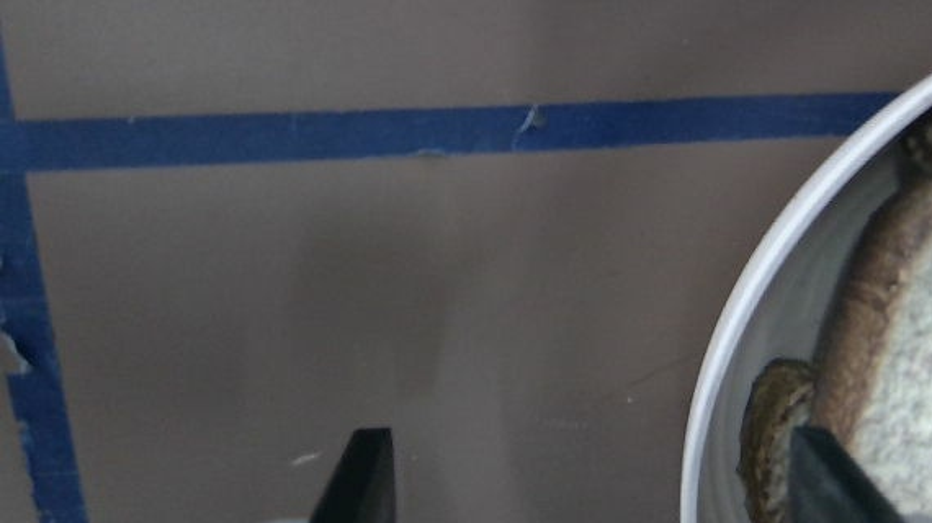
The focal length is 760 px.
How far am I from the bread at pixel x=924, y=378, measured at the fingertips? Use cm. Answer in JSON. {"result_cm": 7.3}
